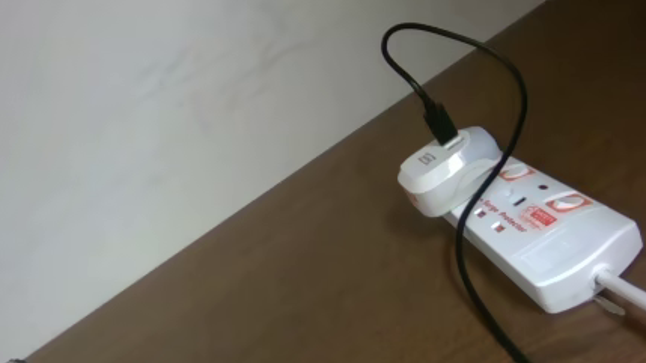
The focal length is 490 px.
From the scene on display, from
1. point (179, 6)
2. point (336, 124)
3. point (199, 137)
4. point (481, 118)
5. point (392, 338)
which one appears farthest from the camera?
point (336, 124)

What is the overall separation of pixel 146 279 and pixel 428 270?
1.324ft

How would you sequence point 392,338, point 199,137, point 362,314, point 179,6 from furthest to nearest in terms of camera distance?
point 199,137, point 179,6, point 362,314, point 392,338

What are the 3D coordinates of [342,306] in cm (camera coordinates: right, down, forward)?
(1.4, 9.6, 37.5)

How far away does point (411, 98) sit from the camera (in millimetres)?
623

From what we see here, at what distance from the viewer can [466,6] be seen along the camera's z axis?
0.615 m

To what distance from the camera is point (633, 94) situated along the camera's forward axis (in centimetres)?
40.1

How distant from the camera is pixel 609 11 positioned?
531 millimetres

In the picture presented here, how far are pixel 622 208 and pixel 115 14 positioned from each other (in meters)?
0.496

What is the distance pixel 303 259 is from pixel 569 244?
0.239 metres

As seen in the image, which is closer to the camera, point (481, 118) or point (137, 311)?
point (481, 118)

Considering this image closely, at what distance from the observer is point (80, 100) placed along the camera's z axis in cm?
53.7

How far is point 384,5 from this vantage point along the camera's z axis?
0.590 m

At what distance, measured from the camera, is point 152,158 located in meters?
0.580

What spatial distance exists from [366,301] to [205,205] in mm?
318

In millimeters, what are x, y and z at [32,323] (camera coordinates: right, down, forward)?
(-392, 190, 612)

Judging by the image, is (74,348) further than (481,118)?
Yes

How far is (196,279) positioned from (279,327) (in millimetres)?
183

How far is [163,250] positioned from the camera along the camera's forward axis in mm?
623

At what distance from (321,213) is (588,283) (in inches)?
11.03

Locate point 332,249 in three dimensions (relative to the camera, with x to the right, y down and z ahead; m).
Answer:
(0.007, 0.062, 0.446)

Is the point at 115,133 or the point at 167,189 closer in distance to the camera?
the point at 115,133

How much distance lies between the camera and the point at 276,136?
611 millimetres
